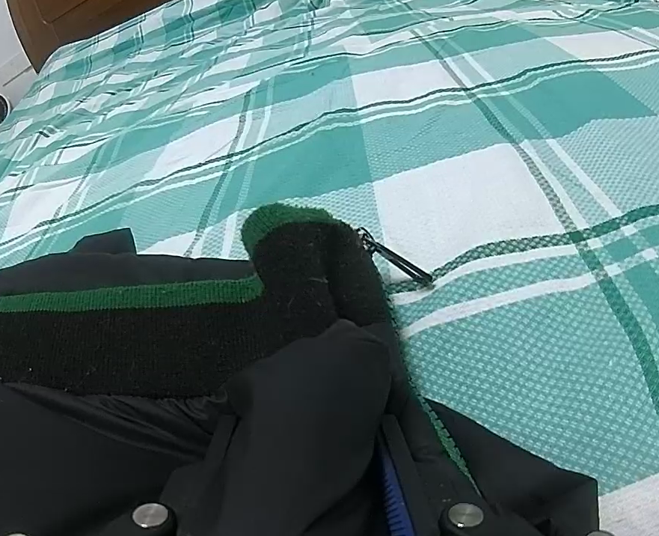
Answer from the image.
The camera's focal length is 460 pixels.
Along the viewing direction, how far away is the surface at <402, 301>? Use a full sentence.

The camera is separated from the surface at <402, 301> by 16.3 centimeters.

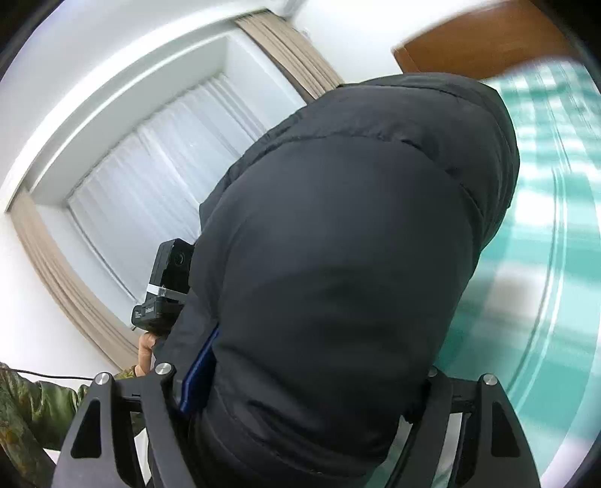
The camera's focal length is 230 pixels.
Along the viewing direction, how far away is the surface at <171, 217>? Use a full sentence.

The camera is separated from the surface at <171, 217> by 225.8 centimeters.

